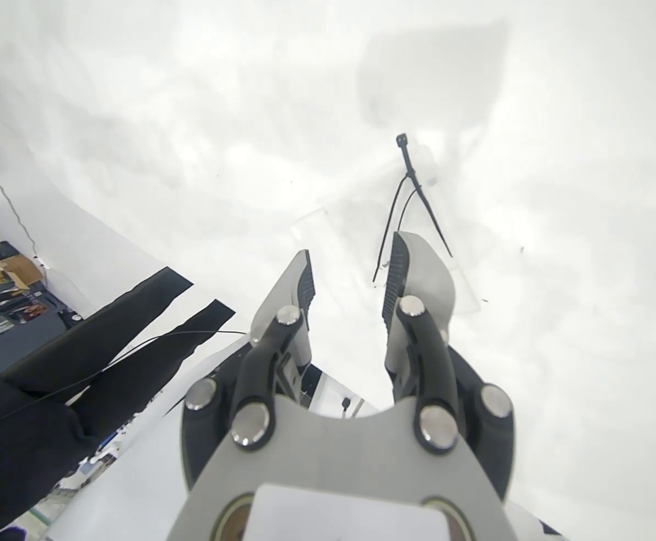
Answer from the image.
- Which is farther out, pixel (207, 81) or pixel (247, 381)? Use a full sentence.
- For pixel (207, 81) versus pixel (247, 381), the deeper object is pixel (207, 81).
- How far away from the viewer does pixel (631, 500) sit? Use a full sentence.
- The camera sees pixel (631, 500) at a depth of 22 cm.
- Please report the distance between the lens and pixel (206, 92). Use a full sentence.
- As far as I can tell, pixel (206, 92) is 18 cm from the camera.
